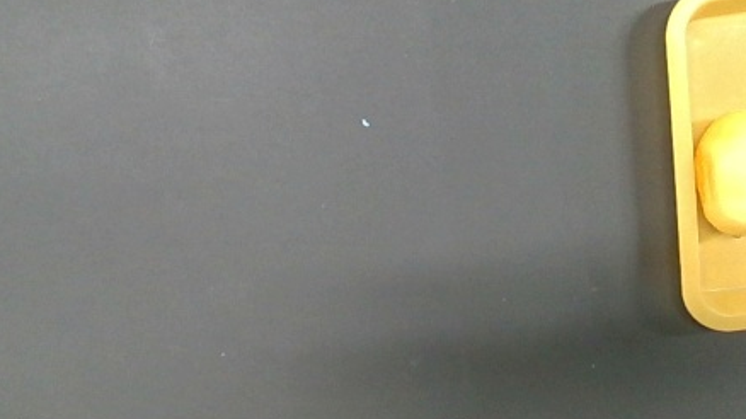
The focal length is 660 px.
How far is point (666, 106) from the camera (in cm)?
50.8
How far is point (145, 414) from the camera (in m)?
0.567
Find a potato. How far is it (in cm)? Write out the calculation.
Pixel: (740, 172)
Opposite edges: (741, 111), (741, 235)
Apparent span = 235 − 111 = 124 px
Actual span ≈ 9.0 cm
Distance from the camera = focal length × actual span ÷ apparent span = 660 × 9.0 ÷ 124 = 47.9 cm
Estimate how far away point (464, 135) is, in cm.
51.9
